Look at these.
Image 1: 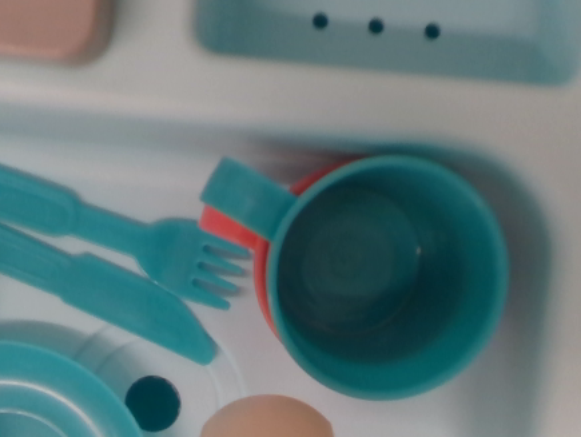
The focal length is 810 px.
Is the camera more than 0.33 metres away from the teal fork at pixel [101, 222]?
No.
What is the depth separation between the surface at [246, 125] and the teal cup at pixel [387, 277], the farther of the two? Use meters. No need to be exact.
0.04 metres.
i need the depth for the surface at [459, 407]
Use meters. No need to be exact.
0.25 metres.
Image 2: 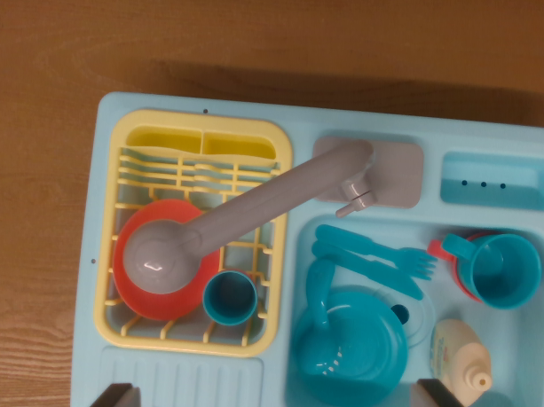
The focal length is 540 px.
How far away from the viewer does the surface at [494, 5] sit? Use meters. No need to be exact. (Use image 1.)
0.24 metres.
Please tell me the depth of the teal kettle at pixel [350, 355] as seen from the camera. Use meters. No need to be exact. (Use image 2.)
0.47 metres.
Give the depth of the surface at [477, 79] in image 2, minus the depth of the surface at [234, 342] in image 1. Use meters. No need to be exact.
0.26 metres.
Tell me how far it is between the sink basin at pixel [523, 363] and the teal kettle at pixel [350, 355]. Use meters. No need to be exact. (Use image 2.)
0.14 metres.
